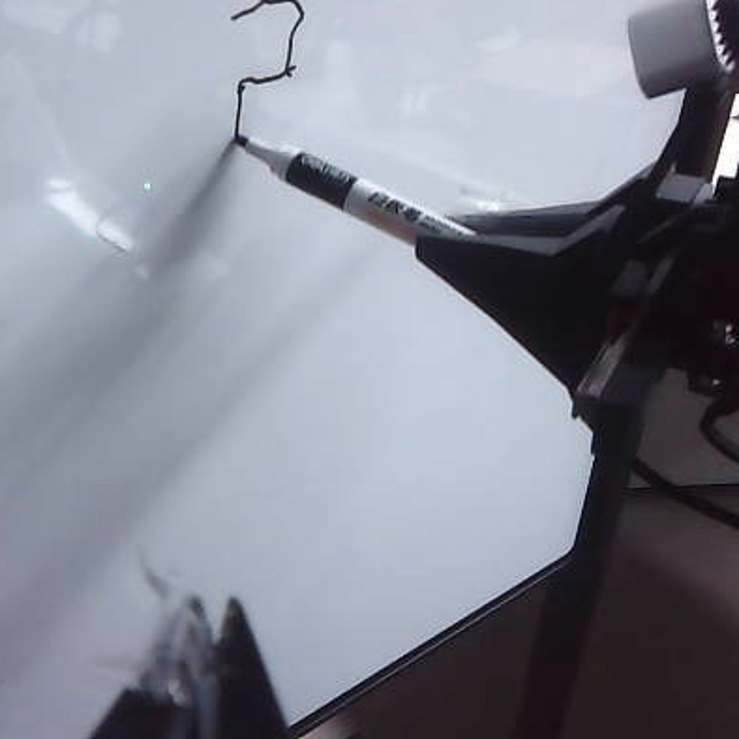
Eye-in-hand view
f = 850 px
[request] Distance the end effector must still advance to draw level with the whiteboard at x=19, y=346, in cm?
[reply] 21.1 cm more.
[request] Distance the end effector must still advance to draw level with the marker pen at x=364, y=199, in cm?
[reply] 24.0 cm more.
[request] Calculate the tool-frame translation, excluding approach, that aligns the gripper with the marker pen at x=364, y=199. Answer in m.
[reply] In the tool frame, pointing the fingers straight at the marker pen at x=364, y=199 calls for a shift of 0.035 m right and 0.049 m down.
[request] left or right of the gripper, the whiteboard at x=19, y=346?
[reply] Easy: left.
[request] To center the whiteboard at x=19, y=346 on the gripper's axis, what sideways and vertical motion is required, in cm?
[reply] It's 9.7 cm left and 9.8 cm down in the gripper's frame.
